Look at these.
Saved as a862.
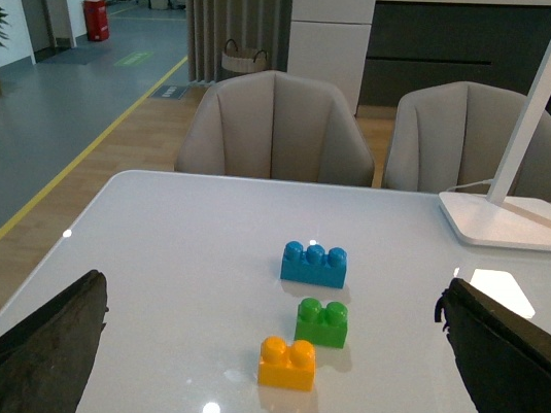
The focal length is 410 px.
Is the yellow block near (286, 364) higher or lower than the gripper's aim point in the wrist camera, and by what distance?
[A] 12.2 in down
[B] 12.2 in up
A

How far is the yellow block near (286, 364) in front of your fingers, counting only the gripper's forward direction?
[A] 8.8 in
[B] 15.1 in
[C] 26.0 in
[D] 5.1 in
A

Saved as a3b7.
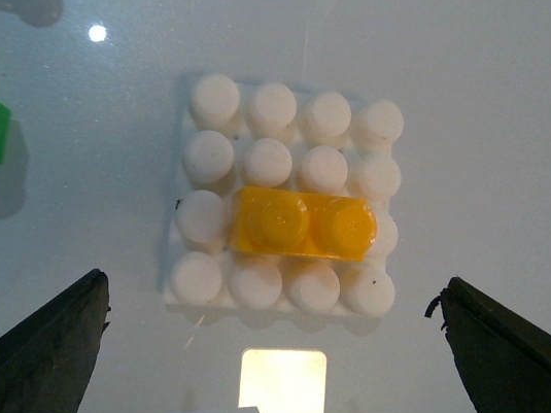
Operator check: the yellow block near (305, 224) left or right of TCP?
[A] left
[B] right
B

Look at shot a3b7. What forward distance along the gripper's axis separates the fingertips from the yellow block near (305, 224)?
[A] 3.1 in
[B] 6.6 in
A

